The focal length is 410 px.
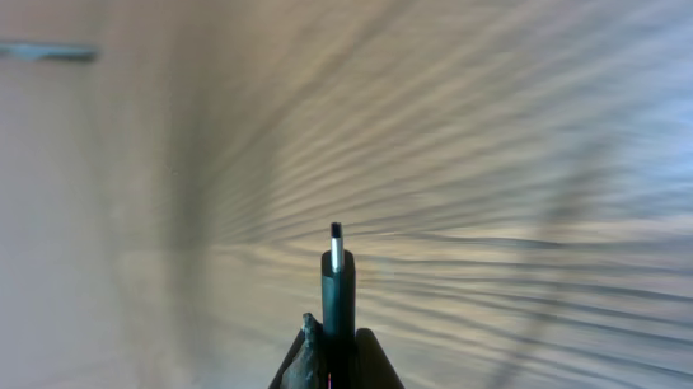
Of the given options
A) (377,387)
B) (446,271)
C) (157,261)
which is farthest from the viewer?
(157,261)

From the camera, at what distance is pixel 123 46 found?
1.855 ft

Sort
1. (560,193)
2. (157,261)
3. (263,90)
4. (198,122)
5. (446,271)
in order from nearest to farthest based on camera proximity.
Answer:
(560,193), (446,271), (263,90), (198,122), (157,261)

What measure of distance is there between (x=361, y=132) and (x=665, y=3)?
0.124m

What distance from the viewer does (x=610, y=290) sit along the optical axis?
12.2cm

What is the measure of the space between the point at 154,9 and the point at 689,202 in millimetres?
485

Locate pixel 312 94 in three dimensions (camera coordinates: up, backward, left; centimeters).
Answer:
(5.6, -23.1, 1.9)

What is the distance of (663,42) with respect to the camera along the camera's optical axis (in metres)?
0.105

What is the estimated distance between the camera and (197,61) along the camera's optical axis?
0.358 meters

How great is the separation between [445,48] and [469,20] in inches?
0.53

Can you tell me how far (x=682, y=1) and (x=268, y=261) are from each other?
258 millimetres

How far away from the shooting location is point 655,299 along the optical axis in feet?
0.372

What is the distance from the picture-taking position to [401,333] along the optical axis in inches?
7.77

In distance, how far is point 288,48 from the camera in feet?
0.804

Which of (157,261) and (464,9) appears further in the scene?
(157,261)

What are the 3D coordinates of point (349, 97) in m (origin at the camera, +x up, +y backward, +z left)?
(0.048, -0.206, -0.001)

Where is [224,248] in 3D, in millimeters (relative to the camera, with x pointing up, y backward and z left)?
(-47, -363, 107)

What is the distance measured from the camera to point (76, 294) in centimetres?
77.4

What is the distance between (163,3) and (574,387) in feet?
1.502

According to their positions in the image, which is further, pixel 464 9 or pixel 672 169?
pixel 464 9

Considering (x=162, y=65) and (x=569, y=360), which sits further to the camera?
(x=162, y=65)

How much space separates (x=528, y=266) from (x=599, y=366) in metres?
0.037

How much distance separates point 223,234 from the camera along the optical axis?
0.359 meters
